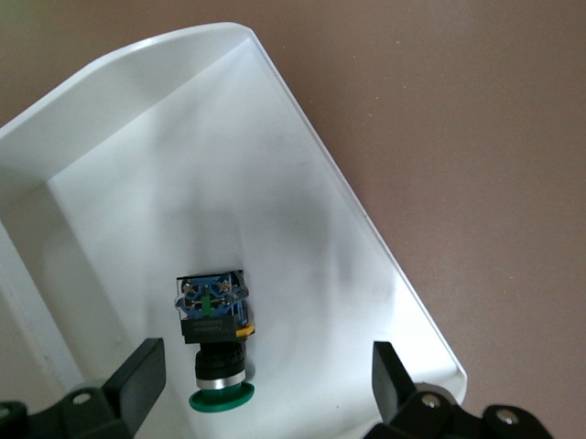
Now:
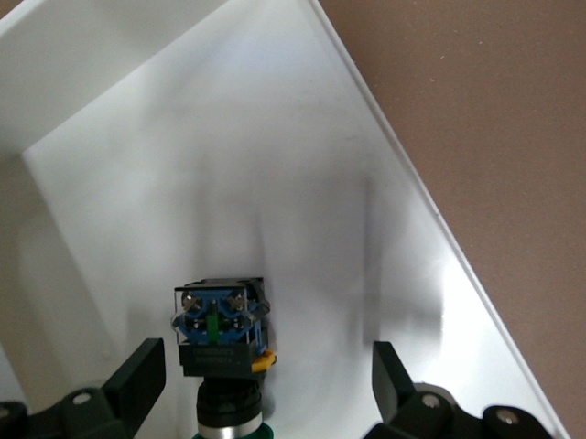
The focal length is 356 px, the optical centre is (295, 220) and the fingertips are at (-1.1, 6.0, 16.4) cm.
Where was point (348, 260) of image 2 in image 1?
[305, 254]
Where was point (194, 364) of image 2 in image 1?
[193, 333]
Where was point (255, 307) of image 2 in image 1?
[237, 291]
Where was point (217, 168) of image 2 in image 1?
[204, 188]
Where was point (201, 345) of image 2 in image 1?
[198, 319]
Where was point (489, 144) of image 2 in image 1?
[415, 163]
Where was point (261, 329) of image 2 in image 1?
[242, 308]
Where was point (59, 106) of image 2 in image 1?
[78, 145]
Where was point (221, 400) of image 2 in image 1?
[214, 359]
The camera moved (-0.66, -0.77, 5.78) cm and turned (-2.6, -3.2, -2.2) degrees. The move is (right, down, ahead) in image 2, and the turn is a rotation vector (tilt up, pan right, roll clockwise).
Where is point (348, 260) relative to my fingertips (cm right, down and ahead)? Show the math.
Match in image 1: (305, 254)
Lens distortion: small
Without the rotation = (305, 254) rotated by (2.6, 3.2, 2.2) degrees = (324, 239)
Shift in x = 324 - 348 = -24 px
Pixels from centre = 324 - 295 = 29 px
Depth = (focal length · move right - pixels from centre · move ahead) / shift = (356 · (-0.66) - 29 · 5.78) / (-24) = (-234.96 - 167.62) / (-24) = -402.58 / (-24) = 16.8 cm
Right of the camera = (x - centre x) · depth / focal length = (348 - 295) · 16.8 / 356 = 2.5 cm
Down from the camera = (y - centre y) · depth / focal length = (260 - 220) · 16.8 / 356 = 1.9 cm
From the fingertips = (right, down, depth) - fingertips = (2.5, 1.9, 16.8) - (-1.1, 6.0, 16.4) = (3.6, -4.1, 0.4) cm
Between the fingers? no
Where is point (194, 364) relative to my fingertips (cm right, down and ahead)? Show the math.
Match in image 1: (193, 333)
Lens distortion: small
Without the rotation = (193, 333) rotated by (2.6, 3.2, 2.2) degrees = (212, 310)
Shift in y = 310 - 364 = -54 px
Pixels from centre = 310 - 220 = 90 px
Depth = (focal length · move down - pixels from centre · move ahead) / shift = (356 · (-0.77) - 90 · 5.78) / (-54) = (-274.12 - 520.2) / (-54) = -794.32 / (-54) = 14.7 cm
Right of the camera = (x - centre x) · depth / focal length = (194 - 295) · 14.7 / 356 = -4.2 cm
Down from the camera = (y - centre y) · depth / focal length = (364 - 220) · 14.7 / 356 = 5.9 cm
From the fingertips = (right, down, depth) - fingertips = (-4.2, 5.9, 14.7) - (-1.1, 6.0, 16.4) = (-3.1, -0.1, -1.7) cm
Between the fingers? maybe
